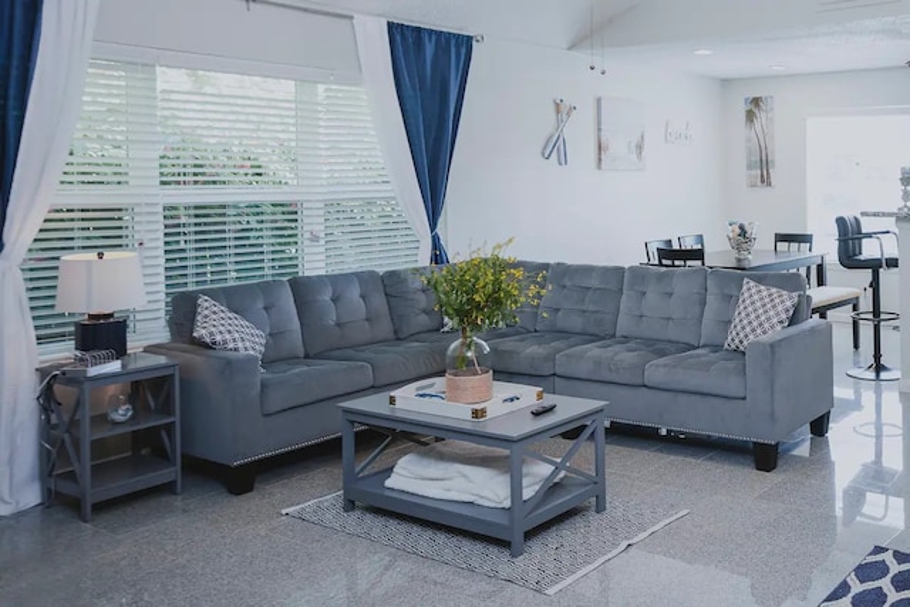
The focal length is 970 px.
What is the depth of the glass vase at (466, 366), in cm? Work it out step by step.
Opposite edges: (470, 336), (469, 404)
Actual size ≈ 29.0 cm
Size in the image = sqrt((470 - 469)^2 + (404 - 336)^2) = 68 px
Depth = focal length * actual size / size in the image = 970 * 29.0 / 68 = 413.7 cm
